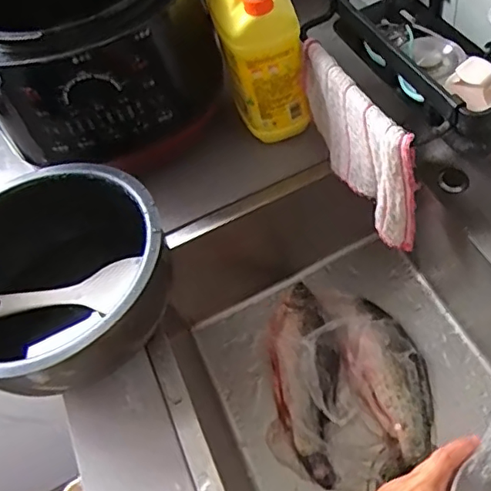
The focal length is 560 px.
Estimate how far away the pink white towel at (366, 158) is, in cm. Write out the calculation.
Edge pixels: (308, 39), (409, 251)
Real size ≈ 27.6 cm
Apparent size = √((409 − 308)² + (251 − 39)²) = 235 px
Depth = focal length × real size ÷ apparent size = 560 × 27.6 ÷ 235 = 65.8 cm
